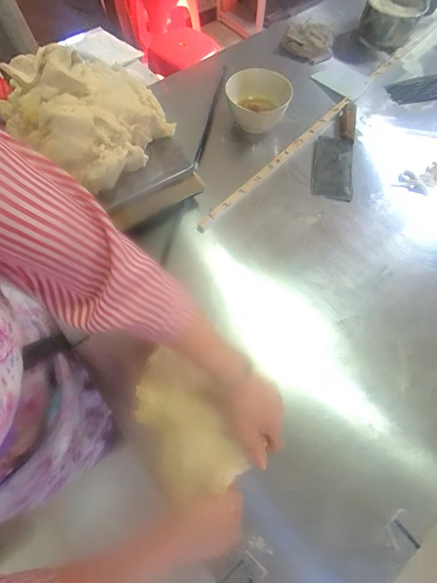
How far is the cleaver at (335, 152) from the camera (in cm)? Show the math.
Opposite edges: (348, 102), (344, 202)
Physical size ≈ 22.7 cm
Size in pixels = √((348 - 344)² + (202 - 102)²) = 100 px
Focal length ≈ 280 px
Depth = focal length · physical size / size in pixels = 280 · 22.7 / 100 = 63.6 cm
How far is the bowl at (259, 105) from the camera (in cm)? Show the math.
Opposite edges: (225, 92), (293, 92)
Physical size ≈ 15.8 cm
Size in pixels = 293 - 225 = 68 px
Depth = focal length · physical size / size in pixels = 280 · 15.8 / 68 = 65.1 cm
